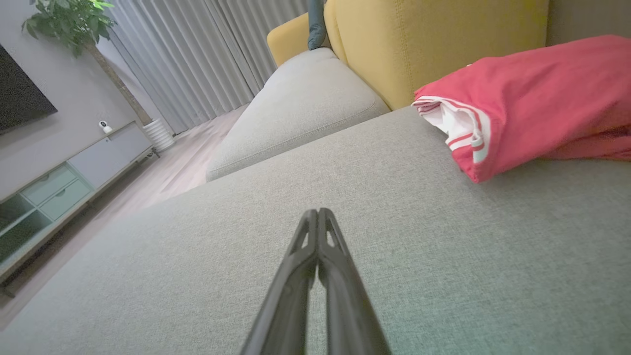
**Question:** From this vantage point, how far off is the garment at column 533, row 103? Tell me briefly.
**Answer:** Looking through the camera, the garment at column 533, row 103 is about 18.8 cm away.

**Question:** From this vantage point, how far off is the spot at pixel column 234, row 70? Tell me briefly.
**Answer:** Looking through the camera, the spot at pixel column 234, row 70 is about 348.7 cm away.

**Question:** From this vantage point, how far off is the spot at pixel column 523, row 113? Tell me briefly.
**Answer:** Looking through the camera, the spot at pixel column 523, row 113 is about 18.9 cm away.

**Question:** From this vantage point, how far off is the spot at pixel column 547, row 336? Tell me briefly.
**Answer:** Looking through the camera, the spot at pixel column 547, row 336 is about 12.2 cm away.

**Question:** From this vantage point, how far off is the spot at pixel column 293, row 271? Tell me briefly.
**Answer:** Looking through the camera, the spot at pixel column 293, row 271 is about 7.3 cm away.

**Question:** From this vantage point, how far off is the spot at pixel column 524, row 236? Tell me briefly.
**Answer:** Looking through the camera, the spot at pixel column 524, row 236 is about 16.2 cm away.

